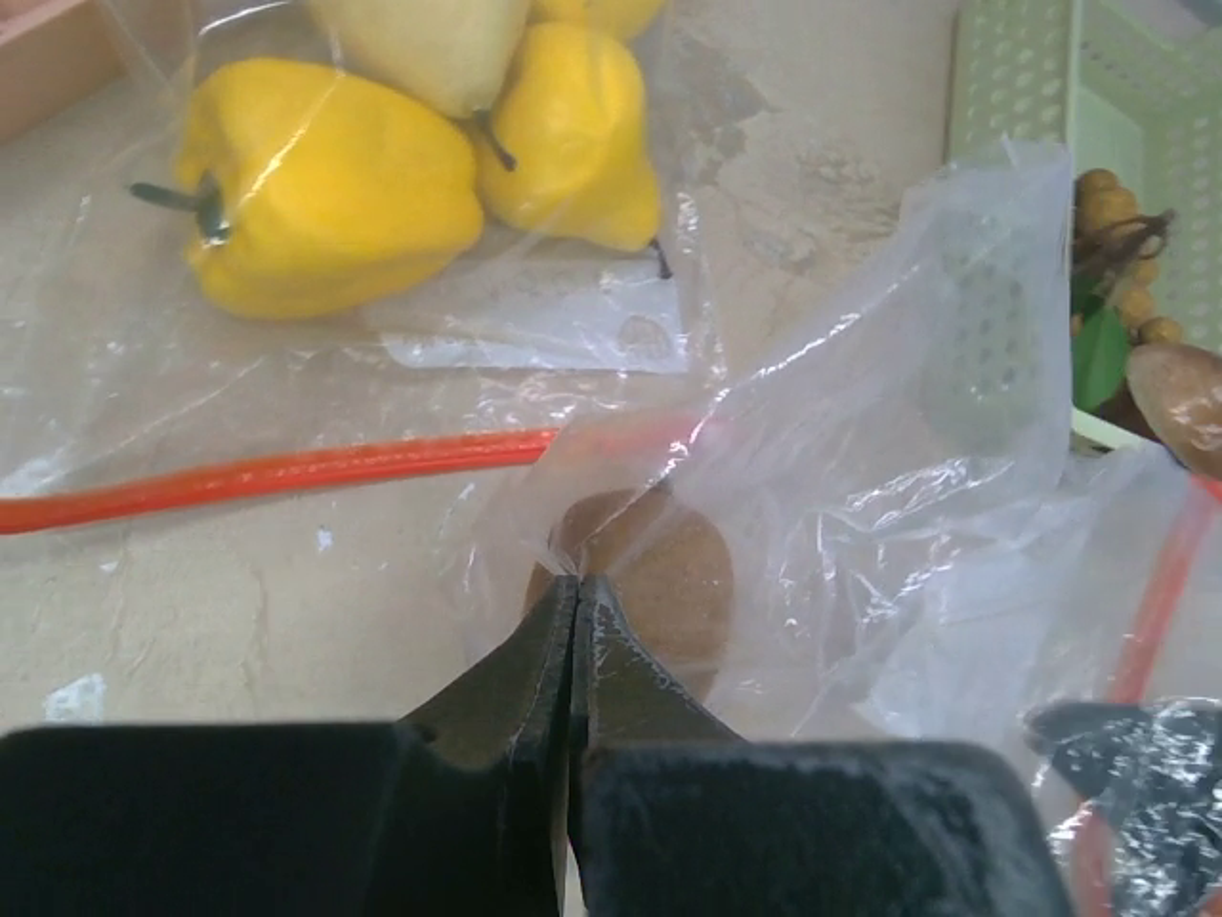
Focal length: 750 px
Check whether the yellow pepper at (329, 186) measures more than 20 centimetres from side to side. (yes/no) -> No.
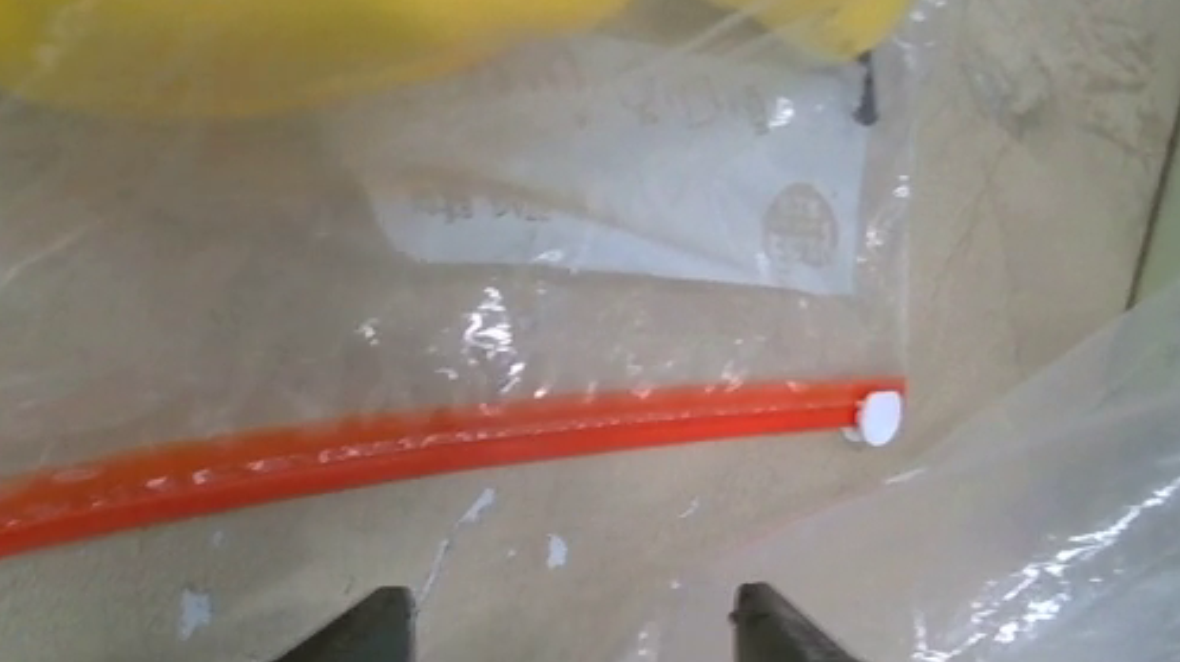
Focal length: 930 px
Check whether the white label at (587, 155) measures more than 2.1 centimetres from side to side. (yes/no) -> Yes.
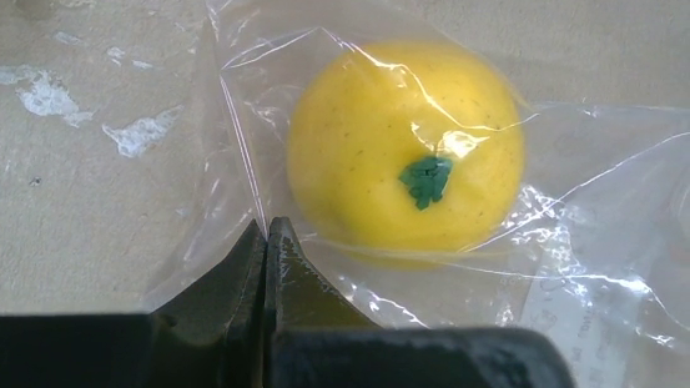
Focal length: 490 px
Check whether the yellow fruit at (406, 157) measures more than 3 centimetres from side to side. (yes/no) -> Yes.
